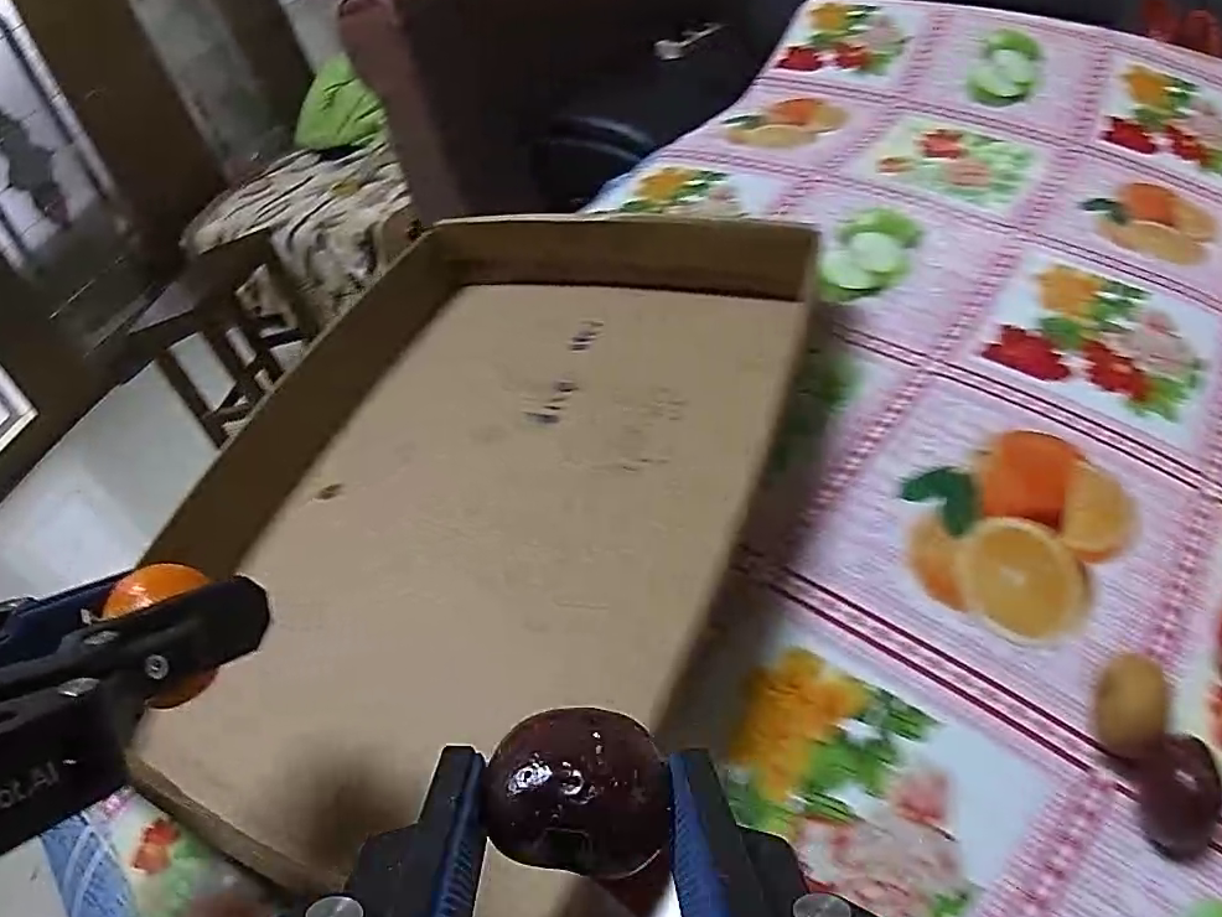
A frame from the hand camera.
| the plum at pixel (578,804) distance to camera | 10.7 cm |
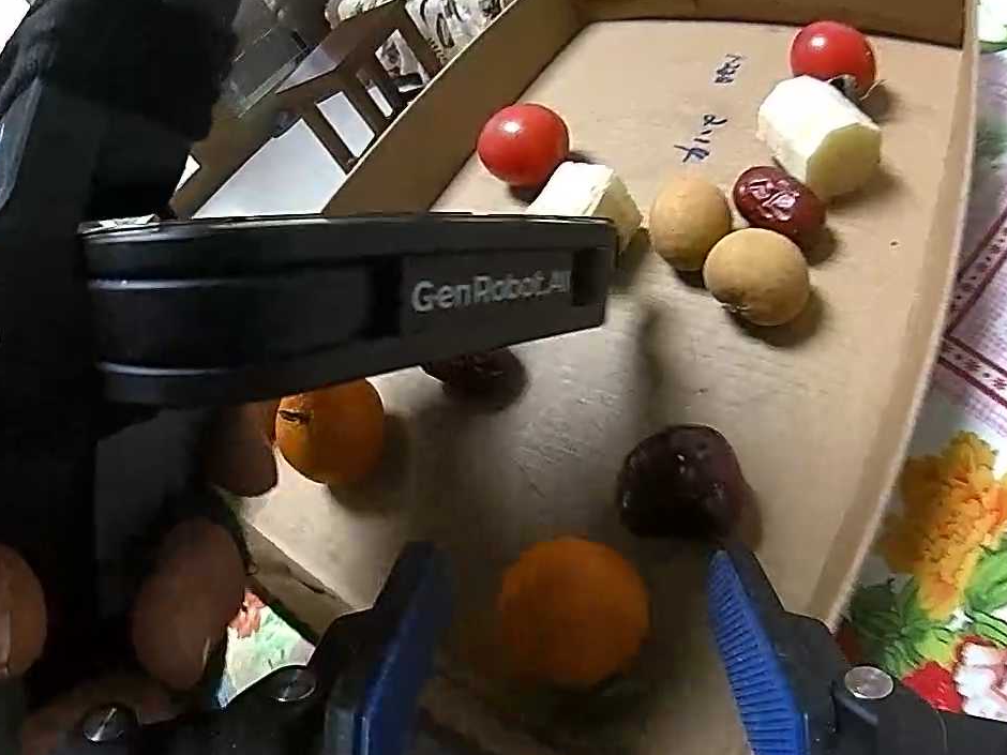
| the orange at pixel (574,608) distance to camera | 12.7 cm |
